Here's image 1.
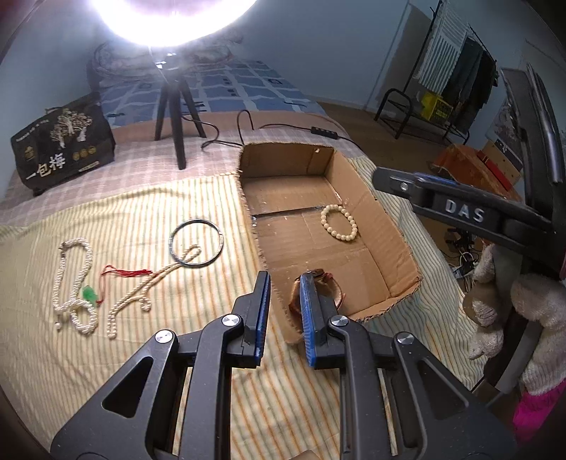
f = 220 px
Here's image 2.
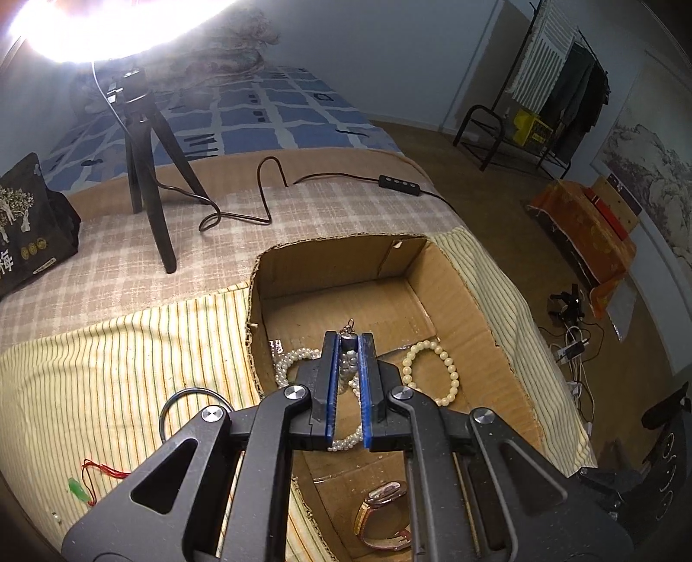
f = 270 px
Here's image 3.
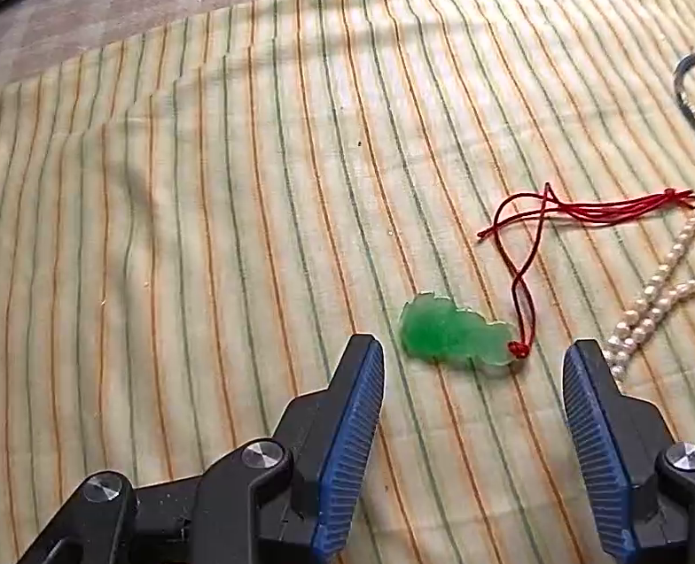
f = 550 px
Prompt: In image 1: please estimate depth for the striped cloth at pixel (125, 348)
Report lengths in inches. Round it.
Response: Maybe 6 in.

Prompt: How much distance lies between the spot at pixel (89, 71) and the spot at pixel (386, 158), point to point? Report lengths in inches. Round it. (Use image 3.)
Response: Around 5 in, point to point.

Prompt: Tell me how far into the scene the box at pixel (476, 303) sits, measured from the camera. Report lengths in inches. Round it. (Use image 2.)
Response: It's roughly 8 in from the lens.

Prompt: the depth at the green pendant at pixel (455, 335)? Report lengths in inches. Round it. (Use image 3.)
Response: Its depth is about 6 in.

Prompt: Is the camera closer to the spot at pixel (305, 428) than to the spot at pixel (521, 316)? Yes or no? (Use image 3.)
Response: yes

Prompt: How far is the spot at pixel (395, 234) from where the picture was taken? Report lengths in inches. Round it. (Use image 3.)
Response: 6 in.

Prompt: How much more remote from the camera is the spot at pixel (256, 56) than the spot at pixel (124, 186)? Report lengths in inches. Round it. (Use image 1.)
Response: The spot at pixel (256, 56) sits 37 in further back.

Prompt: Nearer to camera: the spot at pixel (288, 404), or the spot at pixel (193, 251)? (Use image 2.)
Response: It looks like the spot at pixel (288, 404) is nearer.

